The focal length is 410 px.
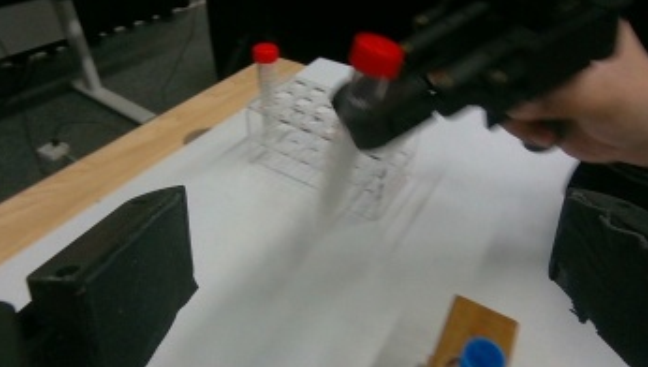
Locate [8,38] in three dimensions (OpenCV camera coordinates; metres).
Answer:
(-1.098, -0.505, 1.443)

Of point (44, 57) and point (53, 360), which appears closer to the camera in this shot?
point (53, 360)

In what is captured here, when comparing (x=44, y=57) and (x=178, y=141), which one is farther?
(x=44, y=57)

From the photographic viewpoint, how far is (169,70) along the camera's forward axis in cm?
196.6

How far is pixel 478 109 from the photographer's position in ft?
1.790

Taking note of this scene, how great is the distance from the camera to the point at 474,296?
323 mm

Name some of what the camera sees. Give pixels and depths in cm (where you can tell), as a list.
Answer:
- clear plastic rack (311,130)
- held tube (377,55): 17.3 cm

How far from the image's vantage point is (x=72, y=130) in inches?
61.22

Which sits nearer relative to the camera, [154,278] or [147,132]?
[154,278]

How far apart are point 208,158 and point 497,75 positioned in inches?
13.34

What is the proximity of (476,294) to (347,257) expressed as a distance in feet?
0.360

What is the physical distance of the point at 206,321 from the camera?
0.980 ft

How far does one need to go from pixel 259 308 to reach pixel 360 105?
191 millimetres

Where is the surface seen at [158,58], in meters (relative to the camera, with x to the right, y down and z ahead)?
(-0.824, -0.619, 2.051)

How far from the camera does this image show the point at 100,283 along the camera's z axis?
0.063 meters

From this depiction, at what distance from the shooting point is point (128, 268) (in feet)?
0.231

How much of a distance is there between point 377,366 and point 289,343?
0.209 feet

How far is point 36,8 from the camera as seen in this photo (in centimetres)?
146.6
